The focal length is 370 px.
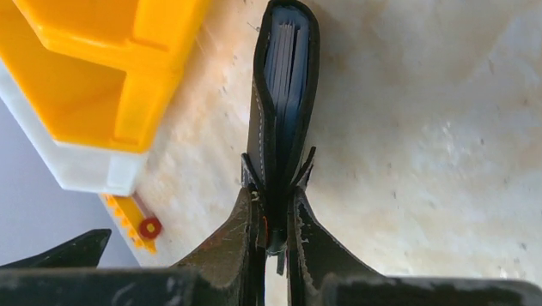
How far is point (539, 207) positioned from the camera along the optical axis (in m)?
0.13

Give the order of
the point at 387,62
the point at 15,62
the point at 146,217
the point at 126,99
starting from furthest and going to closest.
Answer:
the point at 146,217, the point at 15,62, the point at 126,99, the point at 387,62

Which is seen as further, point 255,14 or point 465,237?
point 255,14

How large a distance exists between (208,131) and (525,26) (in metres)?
0.21

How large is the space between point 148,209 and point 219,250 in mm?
429

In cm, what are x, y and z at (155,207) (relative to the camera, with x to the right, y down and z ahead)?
(-14.1, 6.7, 46.3)

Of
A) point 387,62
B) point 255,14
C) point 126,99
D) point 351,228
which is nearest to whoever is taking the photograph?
point 387,62

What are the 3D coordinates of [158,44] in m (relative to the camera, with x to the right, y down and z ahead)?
(-0.056, -0.054, 0.186)

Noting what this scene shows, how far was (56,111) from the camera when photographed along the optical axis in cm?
27.9

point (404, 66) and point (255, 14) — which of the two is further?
point (255, 14)

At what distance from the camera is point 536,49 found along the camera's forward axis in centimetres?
10.6

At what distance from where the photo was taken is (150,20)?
0.17m

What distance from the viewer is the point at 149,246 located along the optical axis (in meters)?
0.48

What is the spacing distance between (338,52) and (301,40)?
2.7 cm

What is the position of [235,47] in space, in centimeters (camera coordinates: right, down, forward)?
(-2.0, -6.0, 20.9)

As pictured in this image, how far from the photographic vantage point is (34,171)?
677 mm

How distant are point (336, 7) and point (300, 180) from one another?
0.238ft

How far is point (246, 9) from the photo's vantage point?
18.8cm

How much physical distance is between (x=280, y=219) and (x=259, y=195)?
1.1cm

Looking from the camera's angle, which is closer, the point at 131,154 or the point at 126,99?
the point at 126,99

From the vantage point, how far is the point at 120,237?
0.74 m

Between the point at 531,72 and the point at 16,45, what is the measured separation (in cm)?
32.8

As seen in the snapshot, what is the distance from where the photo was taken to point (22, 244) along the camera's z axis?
65.4 cm
